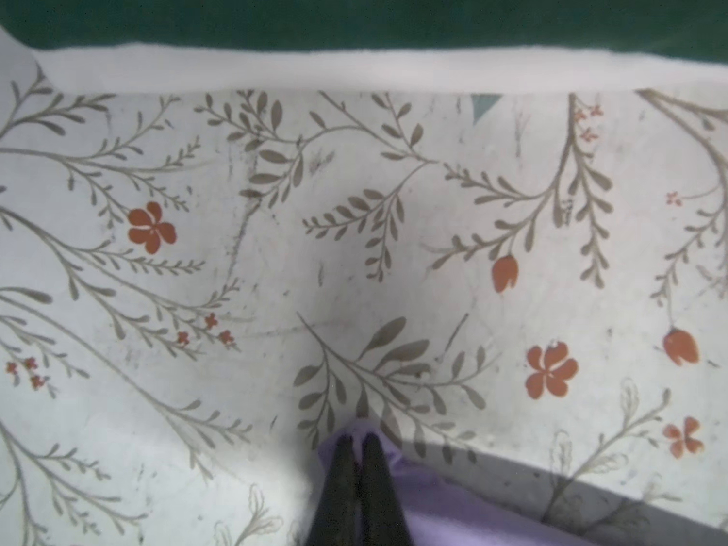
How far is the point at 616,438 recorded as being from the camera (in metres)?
0.103

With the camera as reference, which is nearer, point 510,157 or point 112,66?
point 112,66

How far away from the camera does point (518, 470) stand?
0.339 feet

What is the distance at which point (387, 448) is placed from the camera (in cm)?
10.2

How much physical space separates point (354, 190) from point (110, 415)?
0.101 metres

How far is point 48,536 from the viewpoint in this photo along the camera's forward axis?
105mm

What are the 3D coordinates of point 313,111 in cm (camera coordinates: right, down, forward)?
(-1.5, -4.5, 9.6)

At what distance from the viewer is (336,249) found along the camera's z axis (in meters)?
0.098

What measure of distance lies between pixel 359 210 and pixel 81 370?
0.325 ft

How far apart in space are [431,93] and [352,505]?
10.1 centimetres

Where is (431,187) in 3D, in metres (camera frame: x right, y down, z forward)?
(0.020, -0.024, 0.097)

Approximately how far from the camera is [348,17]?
0.060 meters

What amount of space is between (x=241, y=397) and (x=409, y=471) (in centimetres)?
5.6

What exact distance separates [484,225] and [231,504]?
11.4 cm

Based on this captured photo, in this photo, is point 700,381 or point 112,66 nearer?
point 112,66

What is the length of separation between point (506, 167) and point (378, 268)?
4.7 centimetres

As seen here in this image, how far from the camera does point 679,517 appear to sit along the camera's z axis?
104 mm

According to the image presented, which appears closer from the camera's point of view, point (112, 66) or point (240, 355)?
point (112, 66)

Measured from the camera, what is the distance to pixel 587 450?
0.338 feet

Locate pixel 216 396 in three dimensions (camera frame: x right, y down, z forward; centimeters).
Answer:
(-4.6, 3.6, 10.1)

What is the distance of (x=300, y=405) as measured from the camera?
102 millimetres
